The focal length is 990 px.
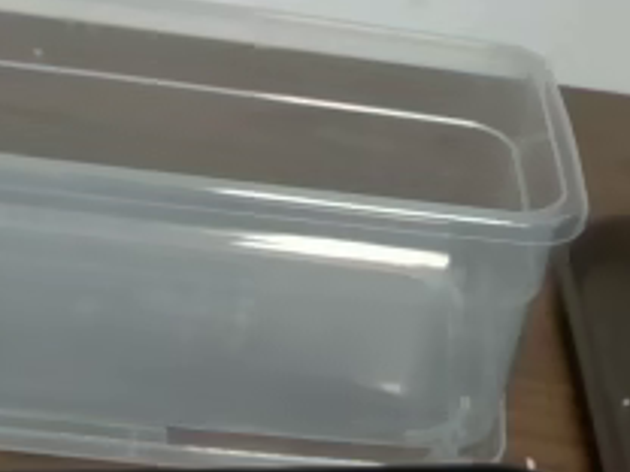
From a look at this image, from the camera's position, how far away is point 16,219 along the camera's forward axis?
0.282m

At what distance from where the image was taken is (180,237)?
28.1 cm

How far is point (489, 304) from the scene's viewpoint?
0.286 m

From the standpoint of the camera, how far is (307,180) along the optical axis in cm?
39.9

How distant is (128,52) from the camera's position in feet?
1.272

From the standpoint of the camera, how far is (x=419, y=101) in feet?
1.243

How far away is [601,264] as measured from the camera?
0.431 meters

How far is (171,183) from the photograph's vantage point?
268mm

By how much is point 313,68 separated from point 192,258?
12.5cm

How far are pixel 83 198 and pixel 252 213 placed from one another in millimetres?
45

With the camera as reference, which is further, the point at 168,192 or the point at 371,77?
the point at 371,77

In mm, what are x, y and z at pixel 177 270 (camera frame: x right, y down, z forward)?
(-38, 10, 288)

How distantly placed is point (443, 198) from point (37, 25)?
16.7cm

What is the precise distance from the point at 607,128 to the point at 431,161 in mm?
205

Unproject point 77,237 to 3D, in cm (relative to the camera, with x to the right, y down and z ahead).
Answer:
(-6.4, 0.0, 28.4)

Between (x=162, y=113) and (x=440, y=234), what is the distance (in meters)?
0.163

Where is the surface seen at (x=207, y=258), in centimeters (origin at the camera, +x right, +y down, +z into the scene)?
(-2.9, 0.6, 28.5)

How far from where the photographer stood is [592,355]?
0.377m

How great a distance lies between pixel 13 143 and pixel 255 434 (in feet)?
0.535
